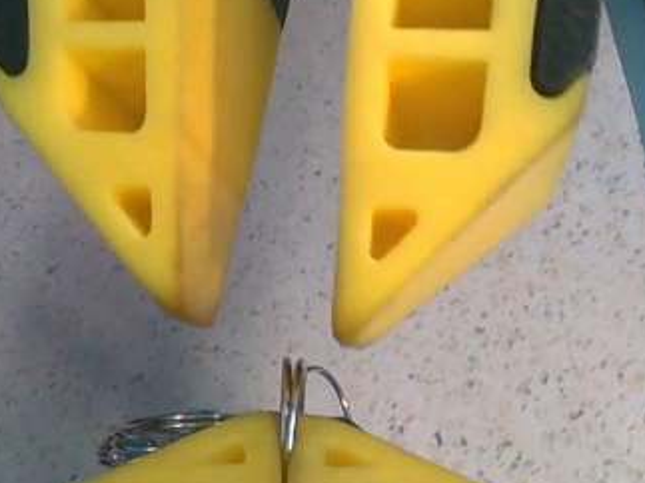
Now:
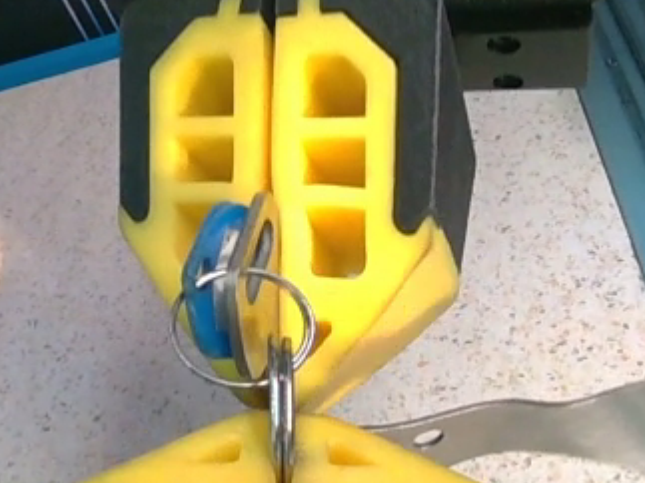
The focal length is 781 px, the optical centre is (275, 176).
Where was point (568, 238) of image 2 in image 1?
hidden
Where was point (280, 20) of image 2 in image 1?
moved
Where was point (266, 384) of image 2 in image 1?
moved
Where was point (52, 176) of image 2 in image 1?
hidden
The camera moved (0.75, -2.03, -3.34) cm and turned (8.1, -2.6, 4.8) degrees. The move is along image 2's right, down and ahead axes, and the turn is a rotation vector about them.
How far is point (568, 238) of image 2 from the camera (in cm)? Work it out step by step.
Match in image 1: hidden, so can't triangulate
Estimated depth ≈ 40.0 cm
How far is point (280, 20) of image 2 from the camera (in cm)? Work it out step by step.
Match in image 1: it moved, so can't triangulate
Estimated depth ≈ 12.2 cm
